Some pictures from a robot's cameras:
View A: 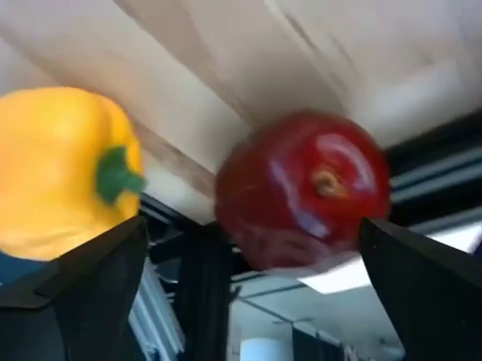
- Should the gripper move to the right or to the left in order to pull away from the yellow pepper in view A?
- right
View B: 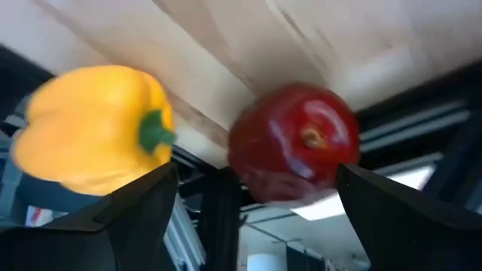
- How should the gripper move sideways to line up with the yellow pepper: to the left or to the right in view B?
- left
